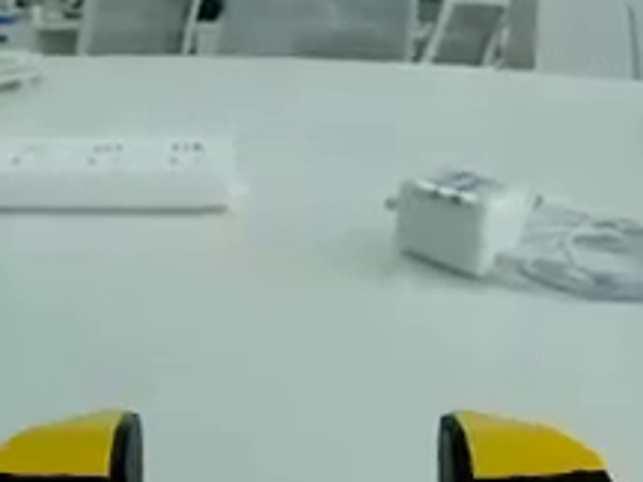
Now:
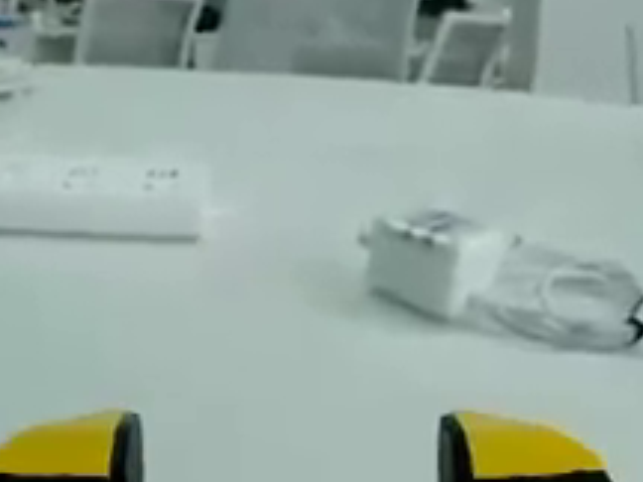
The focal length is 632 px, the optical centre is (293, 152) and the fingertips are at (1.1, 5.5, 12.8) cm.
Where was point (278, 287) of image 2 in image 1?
[302, 254]
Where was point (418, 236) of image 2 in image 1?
[446, 195]
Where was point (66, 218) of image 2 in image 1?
[92, 194]
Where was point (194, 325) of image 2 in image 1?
[227, 291]
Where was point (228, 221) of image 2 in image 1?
[248, 197]
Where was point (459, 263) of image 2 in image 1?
[487, 221]
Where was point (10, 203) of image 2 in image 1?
[35, 182]
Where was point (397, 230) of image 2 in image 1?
[426, 190]
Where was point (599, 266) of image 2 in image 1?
[616, 224]
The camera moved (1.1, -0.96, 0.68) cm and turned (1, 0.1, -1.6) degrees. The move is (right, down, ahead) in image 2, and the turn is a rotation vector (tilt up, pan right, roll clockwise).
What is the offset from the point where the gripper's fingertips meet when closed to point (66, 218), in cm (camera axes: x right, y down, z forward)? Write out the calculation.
Match in image 1: (92, 194)
Lens distortion: too large to triangulate
Estimated depth ≈ 30.9 cm
Right of the camera ≈ -11.7 cm
Down from the camera ≈ 3.4 cm
From the fingertips = (right, down, depth) - fingertips = (-11.7, 3.4, 30.9) - (1.1, 5.5, 12.8) = (-12.8, -2.1, 18.1) cm
Between the fingers? no
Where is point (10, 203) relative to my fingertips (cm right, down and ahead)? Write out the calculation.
Match in image 1: (35, 182)
Lens distortion: too large to triangulate
Estimated depth ≈ 30.6 cm
Right of the camera ≈ -14.8 cm
Down from the camera ≈ 2.7 cm
From the fingertips = (right, down, depth) - fingertips = (-14.8, 2.7, 30.6) - (1.1, 5.5, 12.8) = (-15.9, -2.8, 17.8) cm
Between the fingers? no
